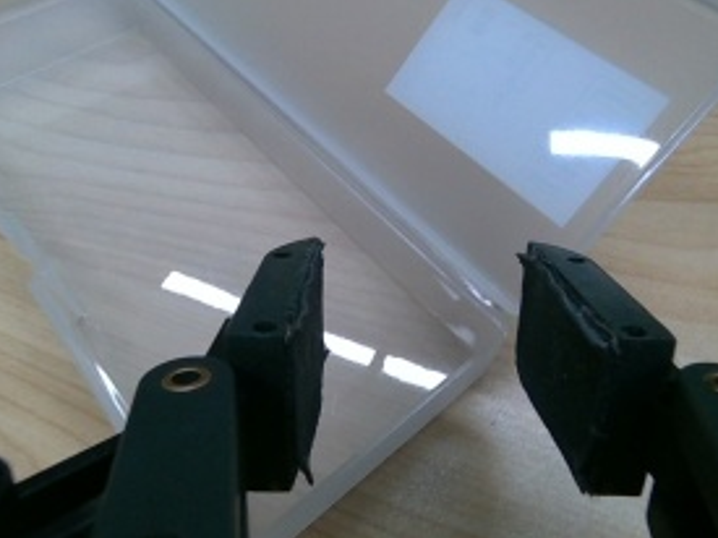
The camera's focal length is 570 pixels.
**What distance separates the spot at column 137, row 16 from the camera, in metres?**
0.204 m

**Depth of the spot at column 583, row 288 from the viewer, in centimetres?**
8.1 cm

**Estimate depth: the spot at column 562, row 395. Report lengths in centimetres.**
8.2 cm

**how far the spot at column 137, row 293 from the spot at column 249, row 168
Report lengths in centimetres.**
4.8 cm

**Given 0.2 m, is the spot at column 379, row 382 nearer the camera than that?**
Yes

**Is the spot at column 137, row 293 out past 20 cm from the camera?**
No

